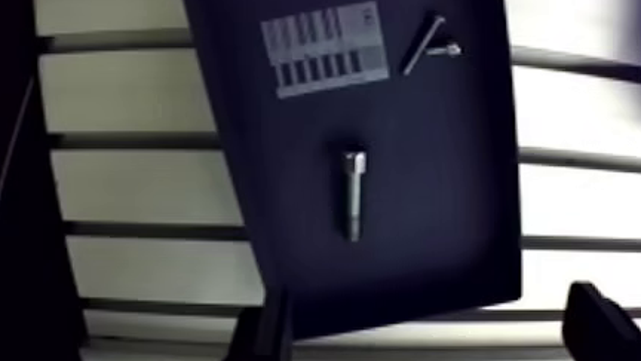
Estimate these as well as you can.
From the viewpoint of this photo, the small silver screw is 23.5 cm away.
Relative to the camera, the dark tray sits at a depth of 27.9 cm.
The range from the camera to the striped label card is 24.0 cm.
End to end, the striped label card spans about 5.1 cm.
